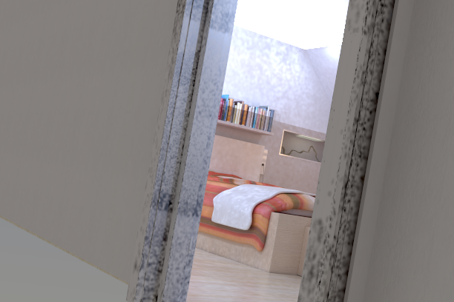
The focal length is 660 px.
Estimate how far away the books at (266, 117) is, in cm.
728.5
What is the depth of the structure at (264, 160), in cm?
746.3
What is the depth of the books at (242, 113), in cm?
710.5
